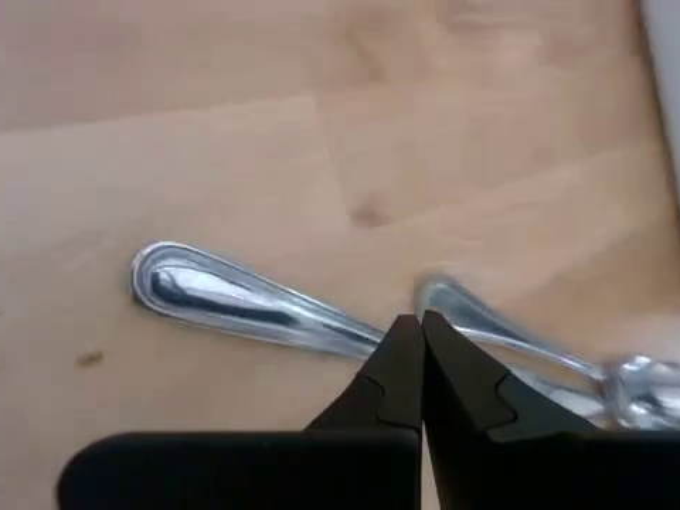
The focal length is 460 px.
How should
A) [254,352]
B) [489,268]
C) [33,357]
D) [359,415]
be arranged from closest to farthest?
[359,415]
[33,357]
[254,352]
[489,268]

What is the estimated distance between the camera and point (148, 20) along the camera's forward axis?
0.394 ft

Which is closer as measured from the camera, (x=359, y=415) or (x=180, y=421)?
(x=359, y=415)

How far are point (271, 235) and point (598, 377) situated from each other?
0.176 meters

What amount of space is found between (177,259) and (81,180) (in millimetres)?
28

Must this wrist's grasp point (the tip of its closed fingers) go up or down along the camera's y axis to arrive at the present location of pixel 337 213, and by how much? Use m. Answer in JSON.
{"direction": "up", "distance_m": 0.033}

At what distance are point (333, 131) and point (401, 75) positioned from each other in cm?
3.7

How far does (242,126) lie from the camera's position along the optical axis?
0.131 metres

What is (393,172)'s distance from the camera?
0.156 meters

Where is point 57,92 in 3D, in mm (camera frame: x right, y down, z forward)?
(-65, -37, 109)

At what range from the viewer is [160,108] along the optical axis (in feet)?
0.395

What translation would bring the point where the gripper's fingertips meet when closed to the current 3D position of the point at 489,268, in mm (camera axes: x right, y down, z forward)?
(41, -15, 69)

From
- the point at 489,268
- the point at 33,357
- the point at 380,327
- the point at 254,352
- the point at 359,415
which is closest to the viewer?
the point at 359,415

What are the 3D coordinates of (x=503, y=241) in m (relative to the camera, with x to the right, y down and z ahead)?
(0.067, -0.005, 0.182)

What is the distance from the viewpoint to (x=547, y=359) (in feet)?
0.632

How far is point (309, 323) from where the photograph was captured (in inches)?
5.41

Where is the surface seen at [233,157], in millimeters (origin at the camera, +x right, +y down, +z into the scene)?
(-29, -27, 129)

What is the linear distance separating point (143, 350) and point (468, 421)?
8.4 centimetres

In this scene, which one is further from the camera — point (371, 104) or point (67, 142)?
point (371, 104)

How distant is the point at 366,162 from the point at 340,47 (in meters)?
0.037

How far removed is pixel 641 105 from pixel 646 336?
0.129 m

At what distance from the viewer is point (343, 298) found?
0.144m

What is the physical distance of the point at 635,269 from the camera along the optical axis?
23.4cm

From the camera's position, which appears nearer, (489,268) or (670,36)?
(489,268)

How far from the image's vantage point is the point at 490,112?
0.183 m

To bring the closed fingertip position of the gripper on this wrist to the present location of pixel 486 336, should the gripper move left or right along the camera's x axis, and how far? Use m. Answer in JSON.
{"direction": "right", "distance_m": 0.039}

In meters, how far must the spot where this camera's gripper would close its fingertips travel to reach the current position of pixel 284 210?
0.055
